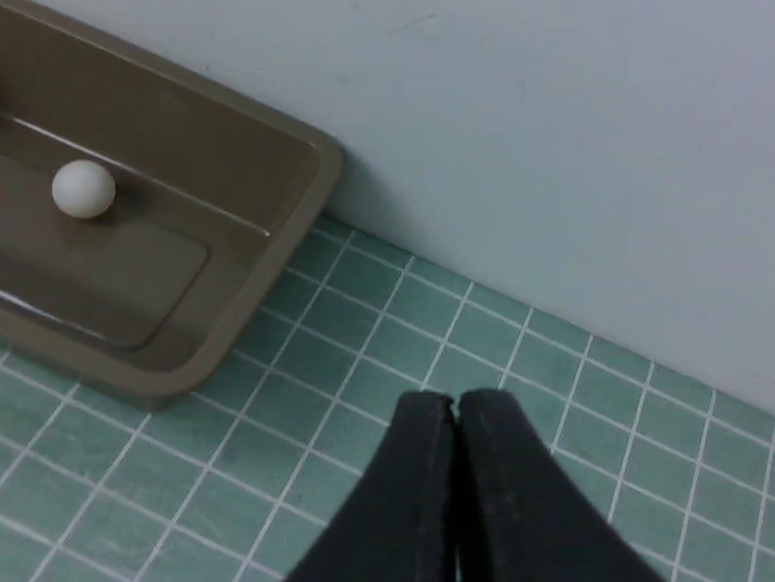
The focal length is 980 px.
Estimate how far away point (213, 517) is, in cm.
58.0
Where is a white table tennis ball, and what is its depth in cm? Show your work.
Position in the image: (84, 185)
Opposite edges: (83, 160), (83, 217)
Span in pixels = 217 - 160 = 57 px
True span: about 3.9 cm
Depth = focal length * true span / span in pixels = 980 * 3.9 / 57 = 67.1 cm
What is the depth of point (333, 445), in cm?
62.8
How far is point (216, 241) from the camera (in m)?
0.704
